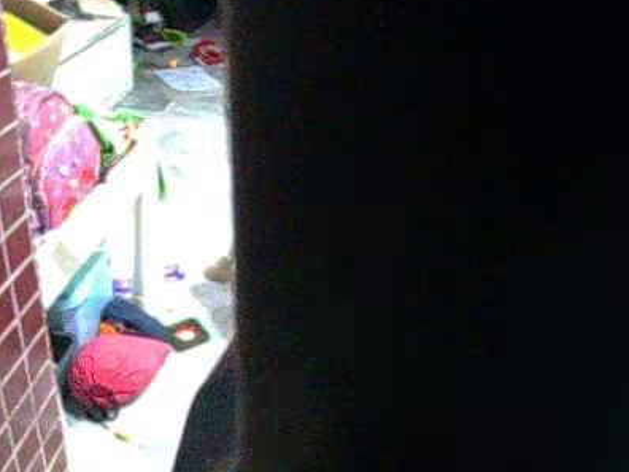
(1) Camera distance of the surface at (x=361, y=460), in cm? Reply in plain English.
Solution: Relative to the camera, the surface at (x=361, y=460) sits at a depth of 6.6 cm.
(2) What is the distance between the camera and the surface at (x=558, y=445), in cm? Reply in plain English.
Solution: In camera coordinates, the surface at (x=558, y=445) has a depth of 6.3 cm.
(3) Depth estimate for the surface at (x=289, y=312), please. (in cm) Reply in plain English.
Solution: The distance between the lens and the surface at (x=289, y=312) is 6.1 cm.
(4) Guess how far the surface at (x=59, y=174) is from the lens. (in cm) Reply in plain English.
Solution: The camera sees the surface at (x=59, y=174) at a depth of 84.1 cm.
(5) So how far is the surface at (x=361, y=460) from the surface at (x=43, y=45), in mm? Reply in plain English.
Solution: The real-world distance between the surface at (x=361, y=460) and the surface at (x=43, y=45) is approximately 1049 mm.
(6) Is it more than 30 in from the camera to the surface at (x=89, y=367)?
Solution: yes
